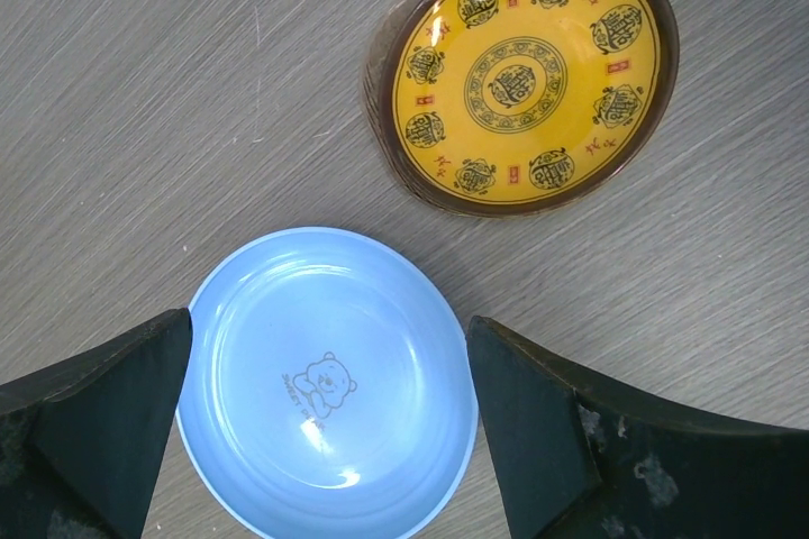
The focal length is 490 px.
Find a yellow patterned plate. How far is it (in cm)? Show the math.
Position in the image: (523, 89)
Edges: (371, 107), (664, 107)
Size in the image = 664 - 371 = 293 px
Actual size ≈ 15.5 cm
Distance = focal length * actual size / size in the image = 490 * 15.5 / 293 = 25.9 cm
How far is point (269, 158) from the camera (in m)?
0.336
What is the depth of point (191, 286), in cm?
35.7
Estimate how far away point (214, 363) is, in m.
0.333
